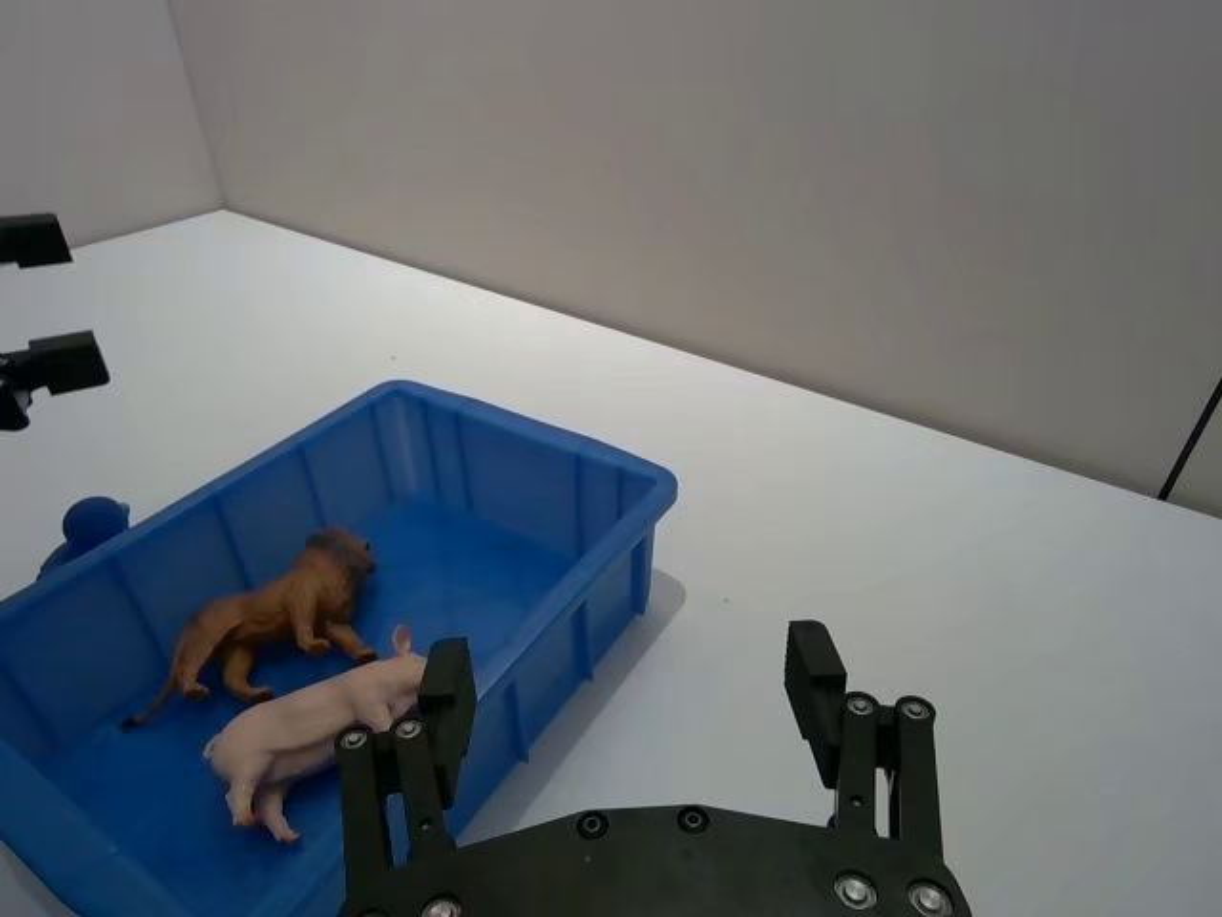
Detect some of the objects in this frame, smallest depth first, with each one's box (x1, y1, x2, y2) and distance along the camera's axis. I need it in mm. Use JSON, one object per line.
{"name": "pink toy pig", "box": [204, 625, 426, 842], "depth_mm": 267}
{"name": "brown toy lion", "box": [122, 527, 376, 730], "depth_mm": 324}
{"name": "blue object", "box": [38, 497, 130, 579], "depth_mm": 356}
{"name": "blue object", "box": [0, 382, 676, 917], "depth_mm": 399}

